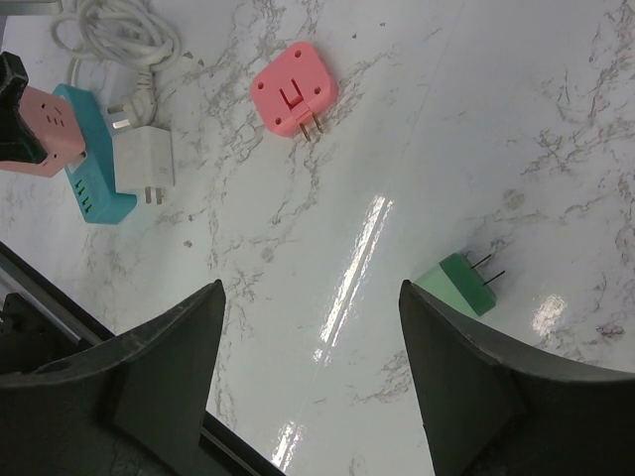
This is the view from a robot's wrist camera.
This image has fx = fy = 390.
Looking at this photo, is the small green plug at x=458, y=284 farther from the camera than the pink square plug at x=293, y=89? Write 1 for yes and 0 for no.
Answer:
0
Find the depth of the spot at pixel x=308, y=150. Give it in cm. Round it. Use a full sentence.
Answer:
Along the camera's viewing axis, the spot at pixel x=308, y=150 is 32 cm out.
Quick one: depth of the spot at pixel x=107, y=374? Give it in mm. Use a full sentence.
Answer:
Measured from the camera, the spot at pixel x=107, y=374 is 70 mm away.
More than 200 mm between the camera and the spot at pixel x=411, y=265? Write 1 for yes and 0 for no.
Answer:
1
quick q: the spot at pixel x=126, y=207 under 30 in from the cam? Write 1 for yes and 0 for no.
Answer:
1
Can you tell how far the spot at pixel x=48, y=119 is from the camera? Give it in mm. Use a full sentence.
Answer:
The spot at pixel x=48, y=119 is at a depth of 345 mm.
